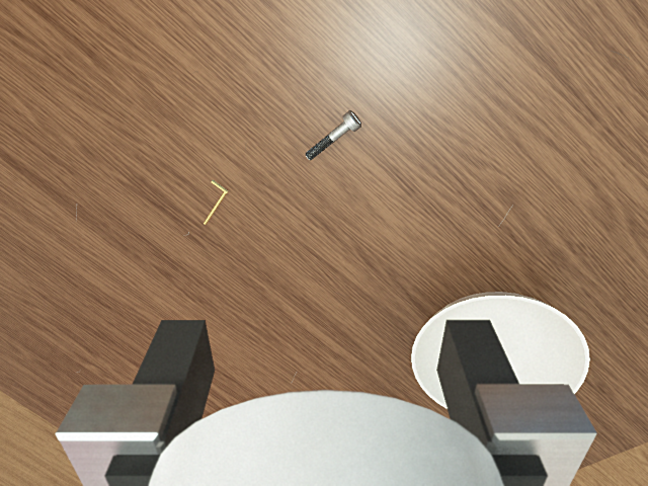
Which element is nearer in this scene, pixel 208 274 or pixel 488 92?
pixel 488 92

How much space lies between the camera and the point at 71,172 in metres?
0.417

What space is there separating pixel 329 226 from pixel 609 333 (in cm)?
26.2

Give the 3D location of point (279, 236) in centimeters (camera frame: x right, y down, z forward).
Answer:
(-4.0, -0.6, 40.6)

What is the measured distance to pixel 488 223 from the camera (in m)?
0.361

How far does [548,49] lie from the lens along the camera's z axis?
0.294 m

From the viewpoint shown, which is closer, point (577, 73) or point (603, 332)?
point (577, 73)

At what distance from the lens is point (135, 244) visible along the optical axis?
0.444m

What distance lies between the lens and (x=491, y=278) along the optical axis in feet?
1.262

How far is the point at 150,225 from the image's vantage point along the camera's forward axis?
1.406 ft

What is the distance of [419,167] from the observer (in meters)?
0.350

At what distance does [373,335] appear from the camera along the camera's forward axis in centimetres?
44.1

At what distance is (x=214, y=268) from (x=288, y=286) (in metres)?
0.076

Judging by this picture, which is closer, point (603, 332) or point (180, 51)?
point (180, 51)

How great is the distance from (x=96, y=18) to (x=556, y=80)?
0.343 metres

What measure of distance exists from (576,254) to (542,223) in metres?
0.041

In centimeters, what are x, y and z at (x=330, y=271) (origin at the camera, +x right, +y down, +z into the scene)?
(0.6, 2.7, 41.4)
